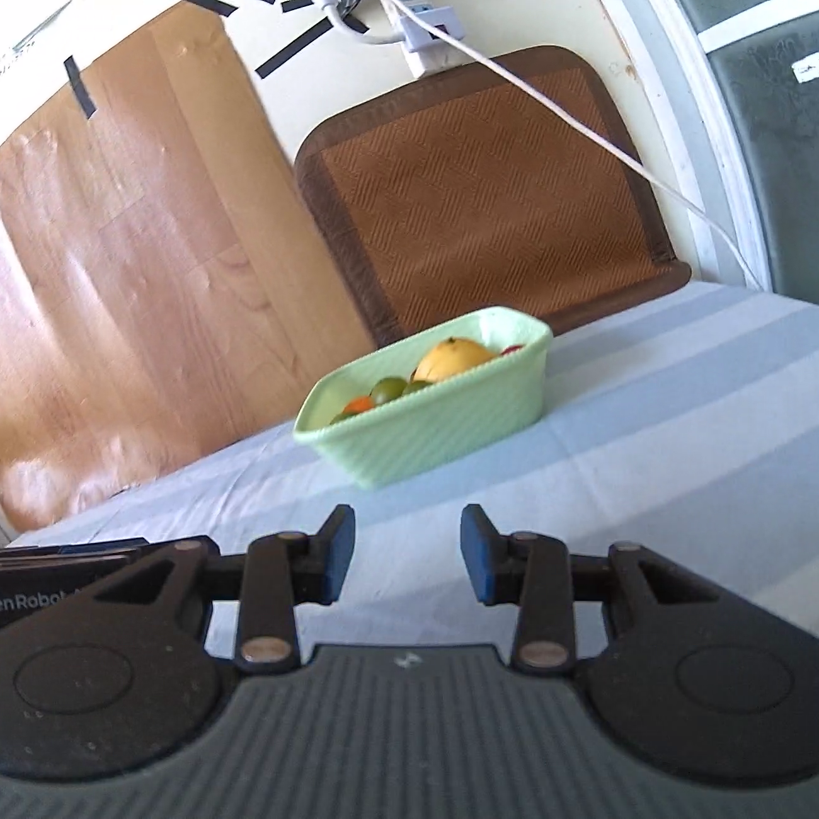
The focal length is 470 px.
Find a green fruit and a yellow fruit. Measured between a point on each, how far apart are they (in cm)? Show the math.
Green fruit: pixel (389, 385), depth ≈ 30.2 cm
Yellow fruit: pixel (452, 356), depth ≈ 29.4 cm
Gap in the image plane ≈ 4.3 cm
Depth gap = 30.2 − 29.4 = 0.8 cm
Straight-line distance = √(gap in the image plane² + depth gap²) = √(4.3² + 0.8²) = 4.4 cm
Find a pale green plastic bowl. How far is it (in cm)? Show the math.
Location: (423, 430)
Edges: (313, 448), (548, 348)
Apparent span = √((548 − 313)² + (448 − 348)²) = 255 px
Actual span ≈ 15.0 cm
Distance from the camera = focal length × actual span ÷ apparent span = 470 × 15.0 ÷ 255 = 27.6 cm
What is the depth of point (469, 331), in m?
0.411
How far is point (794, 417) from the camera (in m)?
0.173
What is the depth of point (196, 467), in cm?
54.8
